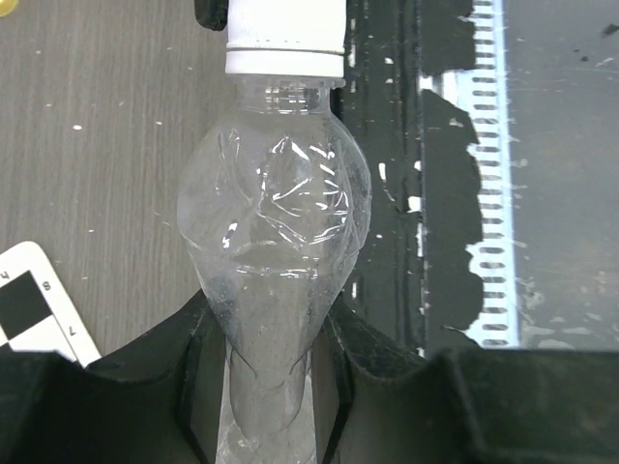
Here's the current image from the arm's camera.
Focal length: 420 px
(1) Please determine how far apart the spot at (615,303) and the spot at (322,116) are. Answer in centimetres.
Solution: around 31.6 cm
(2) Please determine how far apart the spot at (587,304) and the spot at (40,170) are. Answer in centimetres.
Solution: around 41.4 cm
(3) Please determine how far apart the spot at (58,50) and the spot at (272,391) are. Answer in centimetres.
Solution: around 32.8 cm
